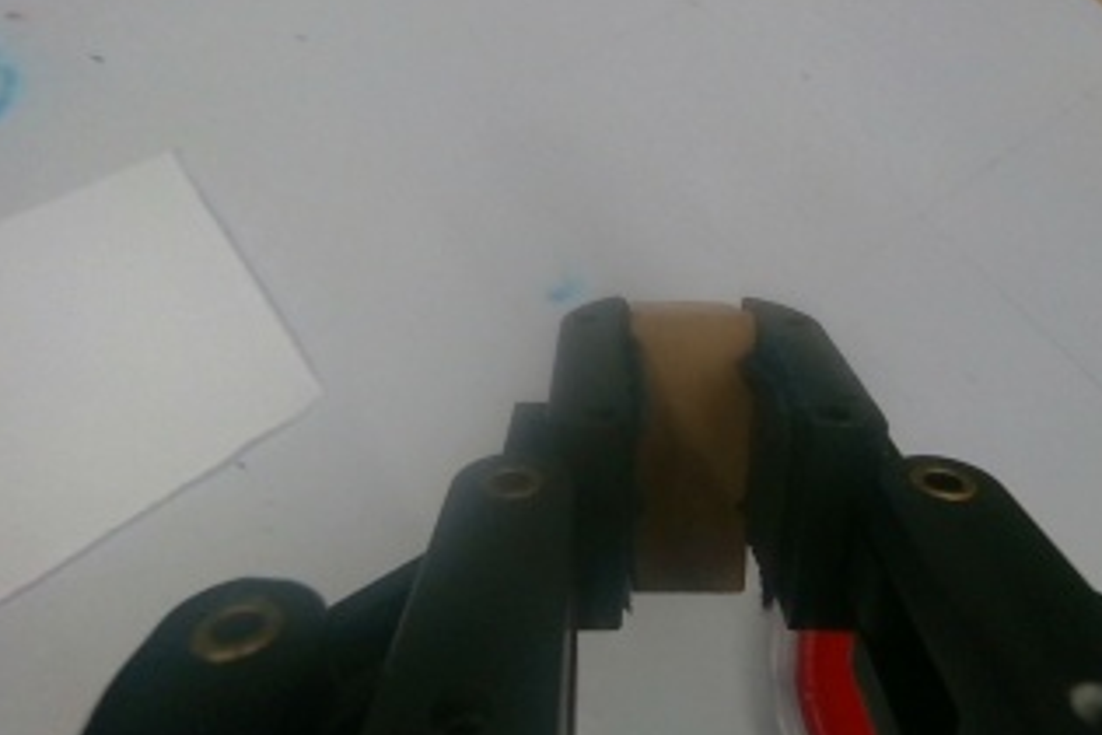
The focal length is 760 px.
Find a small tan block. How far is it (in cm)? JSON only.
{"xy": [690, 446], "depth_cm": 10.0}
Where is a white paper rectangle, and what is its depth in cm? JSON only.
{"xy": [54, 379], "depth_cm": 20.0}
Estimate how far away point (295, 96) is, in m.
0.250
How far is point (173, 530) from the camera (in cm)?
18.8
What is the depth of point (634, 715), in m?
0.182
